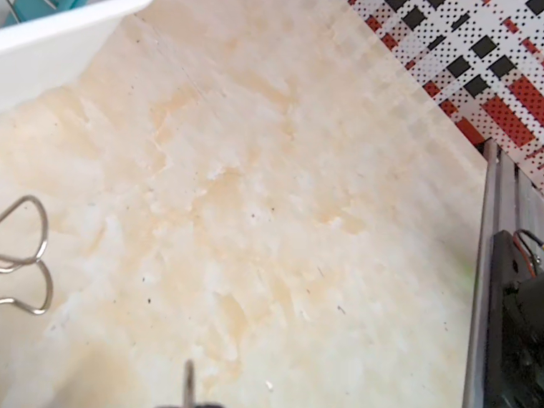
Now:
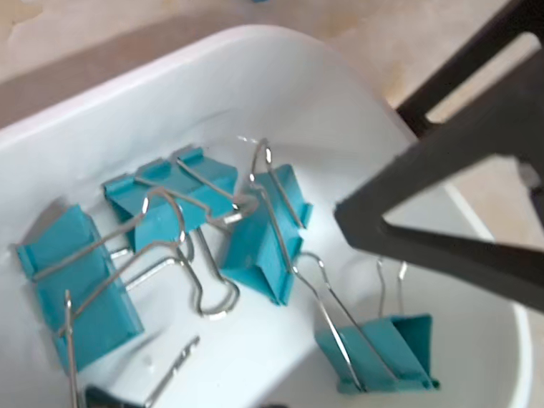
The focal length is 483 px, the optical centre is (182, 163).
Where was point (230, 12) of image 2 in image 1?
out of view
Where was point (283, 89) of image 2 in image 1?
out of view
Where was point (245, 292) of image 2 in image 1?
out of view
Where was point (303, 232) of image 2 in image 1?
out of view
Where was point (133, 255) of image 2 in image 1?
out of view
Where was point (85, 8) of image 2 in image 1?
out of view
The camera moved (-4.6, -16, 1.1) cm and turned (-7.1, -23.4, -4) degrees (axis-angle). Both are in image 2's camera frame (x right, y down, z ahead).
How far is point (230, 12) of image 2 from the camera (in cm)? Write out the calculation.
Same point in image 1: out of view, so can't triangulate
Depth by eye ≈ 28.5 cm
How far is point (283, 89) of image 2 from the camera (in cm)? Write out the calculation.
Same point in image 1: out of view, so can't triangulate
Depth by eye ≈ 22.0 cm
